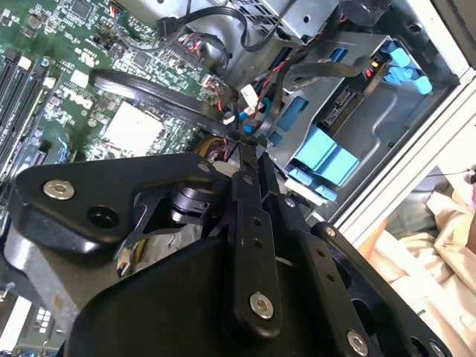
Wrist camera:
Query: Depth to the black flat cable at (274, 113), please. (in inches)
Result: 8.7 inches
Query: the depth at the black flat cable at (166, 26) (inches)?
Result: 9.5 inches
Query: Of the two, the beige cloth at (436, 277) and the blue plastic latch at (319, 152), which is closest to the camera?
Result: the blue plastic latch
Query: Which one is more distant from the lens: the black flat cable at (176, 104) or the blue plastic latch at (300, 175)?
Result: the blue plastic latch
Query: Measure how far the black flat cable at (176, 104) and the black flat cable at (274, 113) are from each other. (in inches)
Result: 3.7 inches
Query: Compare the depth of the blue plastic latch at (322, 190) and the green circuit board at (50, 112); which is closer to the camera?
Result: the blue plastic latch
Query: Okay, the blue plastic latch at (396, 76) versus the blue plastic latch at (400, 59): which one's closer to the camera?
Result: the blue plastic latch at (400, 59)
